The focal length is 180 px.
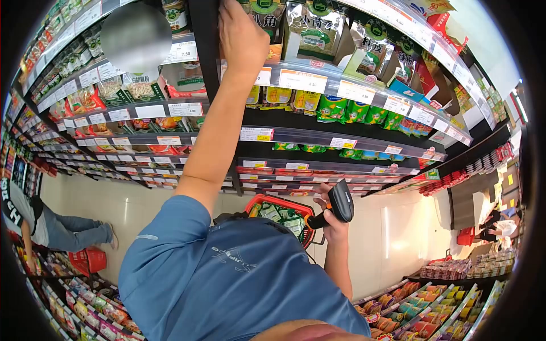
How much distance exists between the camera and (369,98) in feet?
1.072

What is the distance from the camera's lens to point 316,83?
313mm

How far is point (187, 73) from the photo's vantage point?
0.380 meters

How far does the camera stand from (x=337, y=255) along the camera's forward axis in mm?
374

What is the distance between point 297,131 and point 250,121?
0.157 metres

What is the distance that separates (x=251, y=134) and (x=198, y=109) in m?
0.182

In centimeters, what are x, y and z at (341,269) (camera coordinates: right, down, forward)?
(19.8, 27.4, 36.9)

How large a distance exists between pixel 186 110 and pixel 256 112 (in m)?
0.230

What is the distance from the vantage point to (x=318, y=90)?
1.064 feet

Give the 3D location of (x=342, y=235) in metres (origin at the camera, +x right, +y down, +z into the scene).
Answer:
(0.183, 0.167, 0.367)

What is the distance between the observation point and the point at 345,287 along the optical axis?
0.354 metres

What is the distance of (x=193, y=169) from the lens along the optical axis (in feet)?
0.967

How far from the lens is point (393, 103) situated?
32.4 centimetres

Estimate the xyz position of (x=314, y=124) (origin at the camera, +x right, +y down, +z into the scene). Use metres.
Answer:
(0.166, -0.144, 0.583)

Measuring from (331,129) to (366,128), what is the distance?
154mm

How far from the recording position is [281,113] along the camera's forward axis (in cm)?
55.8

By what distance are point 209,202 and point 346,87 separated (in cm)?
36.5

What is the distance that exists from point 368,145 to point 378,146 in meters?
0.069
